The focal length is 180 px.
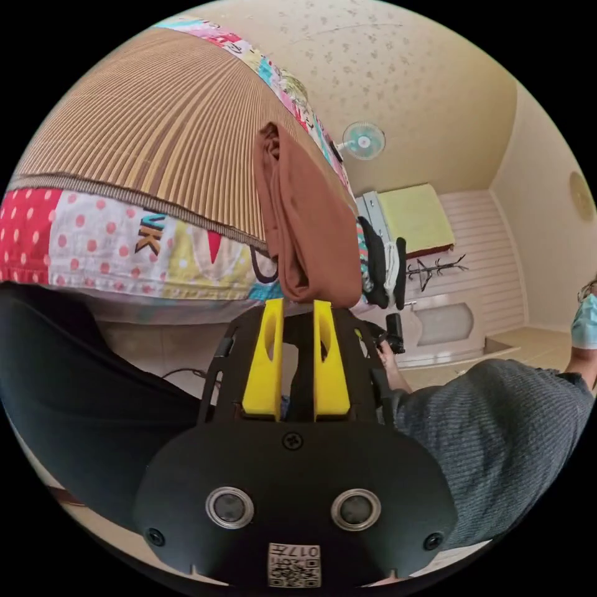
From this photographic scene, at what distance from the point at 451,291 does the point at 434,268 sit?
18.07 inches

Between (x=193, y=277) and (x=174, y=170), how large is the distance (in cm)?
14.0

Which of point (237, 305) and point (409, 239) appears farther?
point (409, 239)

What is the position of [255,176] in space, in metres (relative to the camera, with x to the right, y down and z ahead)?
(-0.085, -0.245, 0.282)

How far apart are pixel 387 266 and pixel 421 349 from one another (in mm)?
2137

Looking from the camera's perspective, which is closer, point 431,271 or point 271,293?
point 271,293

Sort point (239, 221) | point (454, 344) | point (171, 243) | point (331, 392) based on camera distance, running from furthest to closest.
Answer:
point (454, 344)
point (239, 221)
point (171, 243)
point (331, 392)

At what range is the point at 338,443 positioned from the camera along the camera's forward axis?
0.045 metres

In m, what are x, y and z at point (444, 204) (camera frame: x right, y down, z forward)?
(2.393, -1.648, 2.026)

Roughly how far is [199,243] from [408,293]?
2867mm

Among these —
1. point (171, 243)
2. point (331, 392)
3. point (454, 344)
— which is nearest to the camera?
point (331, 392)

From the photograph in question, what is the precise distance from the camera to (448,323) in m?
2.110

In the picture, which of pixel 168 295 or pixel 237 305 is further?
pixel 237 305

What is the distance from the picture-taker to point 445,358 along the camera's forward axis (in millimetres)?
2101

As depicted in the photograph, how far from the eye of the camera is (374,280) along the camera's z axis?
2.797 feet

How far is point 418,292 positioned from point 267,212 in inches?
109.39

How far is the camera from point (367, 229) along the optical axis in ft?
2.600

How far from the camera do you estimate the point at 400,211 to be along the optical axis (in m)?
2.147

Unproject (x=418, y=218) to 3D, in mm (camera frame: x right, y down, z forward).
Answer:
(1732, -1240, 2033)

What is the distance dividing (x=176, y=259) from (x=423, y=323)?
2980 millimetres

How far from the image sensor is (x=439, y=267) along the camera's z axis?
2077 mm

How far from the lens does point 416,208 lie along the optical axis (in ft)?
6.668

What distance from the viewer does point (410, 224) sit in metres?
2.102
